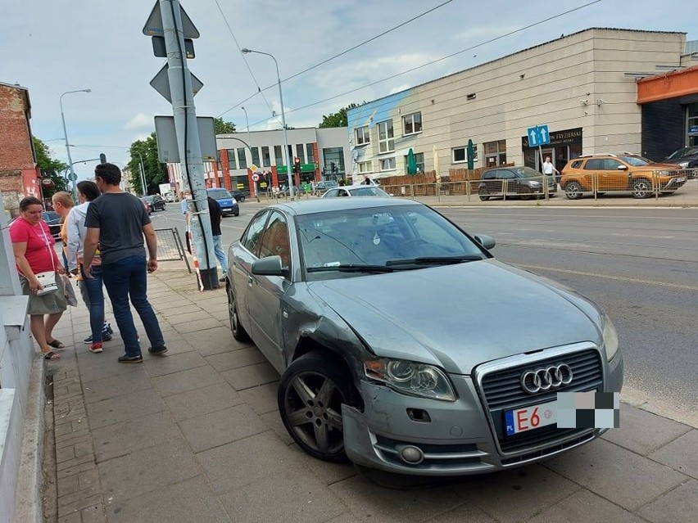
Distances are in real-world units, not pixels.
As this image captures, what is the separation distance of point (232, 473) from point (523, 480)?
66.2 inches

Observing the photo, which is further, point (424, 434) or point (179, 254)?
point (179, 254)

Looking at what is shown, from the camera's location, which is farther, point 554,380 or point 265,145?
point 265,145

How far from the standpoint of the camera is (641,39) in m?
28.4

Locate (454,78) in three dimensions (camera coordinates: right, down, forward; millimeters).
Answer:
(7606, -13200, 37375)

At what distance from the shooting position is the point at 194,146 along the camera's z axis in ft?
27.2

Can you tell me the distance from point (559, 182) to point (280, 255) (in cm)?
2215

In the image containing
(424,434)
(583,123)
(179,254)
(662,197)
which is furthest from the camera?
(583,123)

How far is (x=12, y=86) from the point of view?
47688 millimetres

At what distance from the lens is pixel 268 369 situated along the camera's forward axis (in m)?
4.80

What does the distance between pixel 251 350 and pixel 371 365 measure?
9.93 ft

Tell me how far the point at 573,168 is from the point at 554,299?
842 inches

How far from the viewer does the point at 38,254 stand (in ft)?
17.4

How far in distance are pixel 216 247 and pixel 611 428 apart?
326 inches

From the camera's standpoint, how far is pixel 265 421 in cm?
374

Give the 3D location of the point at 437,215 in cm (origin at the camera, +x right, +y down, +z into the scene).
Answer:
(76, -40, 447)

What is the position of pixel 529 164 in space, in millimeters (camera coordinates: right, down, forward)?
(11579, -6249, 33156)

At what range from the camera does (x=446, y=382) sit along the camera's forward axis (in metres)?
2.44

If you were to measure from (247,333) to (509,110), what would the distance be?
106 feet

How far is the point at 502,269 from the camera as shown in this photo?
3607 millimetres

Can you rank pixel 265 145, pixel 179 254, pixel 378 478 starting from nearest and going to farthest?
1. pixel 378 478
2. pixel 179 254
3. pixel 265 145

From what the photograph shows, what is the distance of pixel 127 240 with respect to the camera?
4.90 m

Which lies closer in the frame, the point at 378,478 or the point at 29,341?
the point at 378,478
